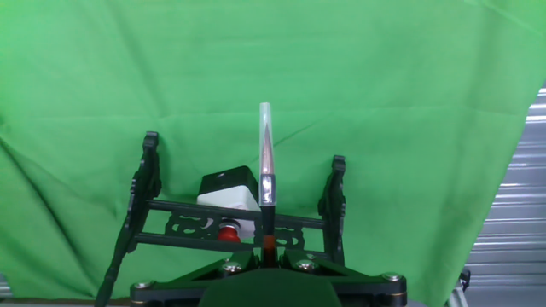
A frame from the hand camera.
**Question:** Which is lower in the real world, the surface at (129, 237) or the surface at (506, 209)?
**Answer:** the surface at (506, 209)

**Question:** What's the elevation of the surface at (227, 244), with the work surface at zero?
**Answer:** 118 millimeters

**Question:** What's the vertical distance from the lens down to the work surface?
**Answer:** 374 millimeters

